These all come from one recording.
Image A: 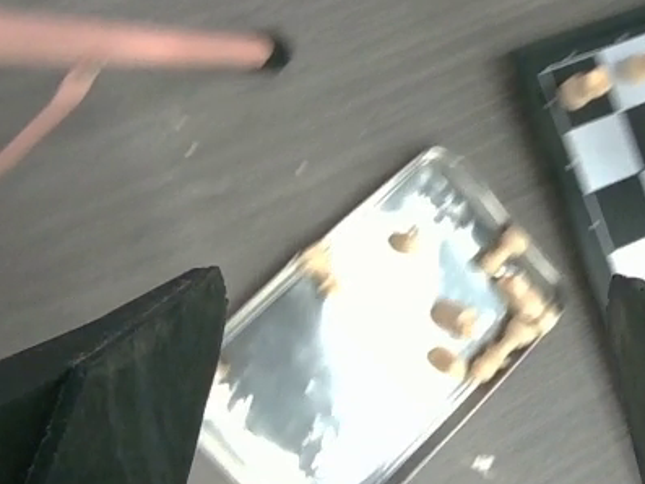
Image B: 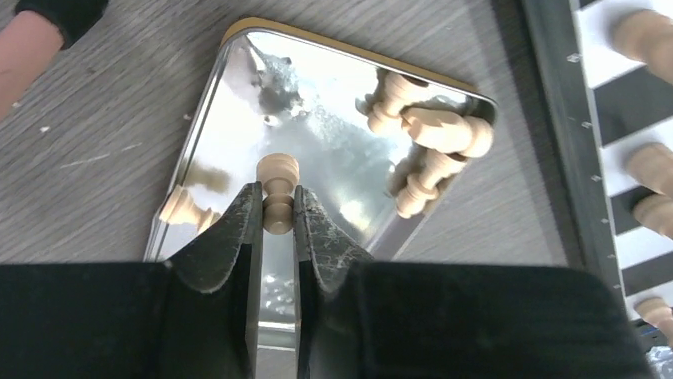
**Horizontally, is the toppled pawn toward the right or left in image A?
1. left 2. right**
2

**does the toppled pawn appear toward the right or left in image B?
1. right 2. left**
1

